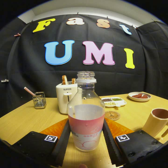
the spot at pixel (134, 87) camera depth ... 820 mm
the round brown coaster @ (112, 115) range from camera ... 310 mm
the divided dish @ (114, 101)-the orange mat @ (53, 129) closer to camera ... The orange mat
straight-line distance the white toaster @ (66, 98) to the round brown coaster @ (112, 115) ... 231 mm
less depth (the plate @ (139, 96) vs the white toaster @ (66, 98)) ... The white toaster
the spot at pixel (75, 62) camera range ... 666 mm
